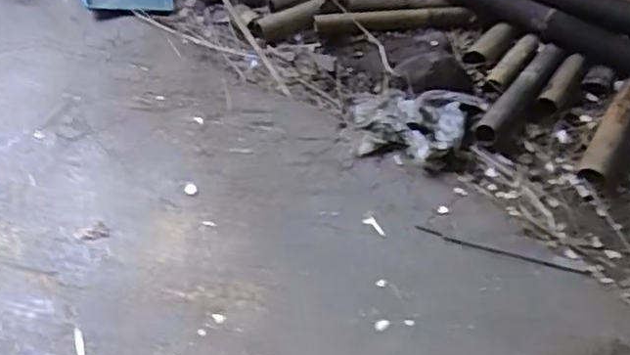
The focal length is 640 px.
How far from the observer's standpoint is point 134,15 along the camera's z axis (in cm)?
188.0

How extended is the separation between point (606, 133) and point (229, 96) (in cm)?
97.3

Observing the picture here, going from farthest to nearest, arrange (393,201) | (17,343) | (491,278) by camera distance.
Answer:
(393,201)
(491,278)
(17,343)

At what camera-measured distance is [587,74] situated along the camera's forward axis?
170.4 cm

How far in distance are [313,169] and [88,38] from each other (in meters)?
0.769

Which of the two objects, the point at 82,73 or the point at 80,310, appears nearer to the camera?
the point at 80,310

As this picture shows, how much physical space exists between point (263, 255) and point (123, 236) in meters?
0.299

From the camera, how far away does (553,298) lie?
4.127 feet

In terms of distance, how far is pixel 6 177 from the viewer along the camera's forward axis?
4.722 ft

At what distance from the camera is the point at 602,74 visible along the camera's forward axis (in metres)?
1.707

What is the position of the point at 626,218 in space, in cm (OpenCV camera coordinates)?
(71.4, 9.4, 145.7)

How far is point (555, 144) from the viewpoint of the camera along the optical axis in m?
1.629

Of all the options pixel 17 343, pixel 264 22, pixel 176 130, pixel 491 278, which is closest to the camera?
pixel 17 343

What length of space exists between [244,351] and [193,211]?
14.23 inches

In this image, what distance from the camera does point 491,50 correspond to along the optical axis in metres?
1.802

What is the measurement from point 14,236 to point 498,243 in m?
1.020

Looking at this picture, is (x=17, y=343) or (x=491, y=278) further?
(x=491, y=278)

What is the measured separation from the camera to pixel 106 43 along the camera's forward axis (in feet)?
5.829

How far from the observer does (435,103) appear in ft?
5.443

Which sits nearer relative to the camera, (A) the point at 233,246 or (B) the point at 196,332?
(B) the point at 196,332

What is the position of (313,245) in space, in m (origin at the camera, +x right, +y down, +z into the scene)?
(-0.003, 0.146, 1.365)

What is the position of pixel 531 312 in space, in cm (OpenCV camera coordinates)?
(41.9, 26.1, 123.2)

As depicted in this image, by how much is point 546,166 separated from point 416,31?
1.956 ft
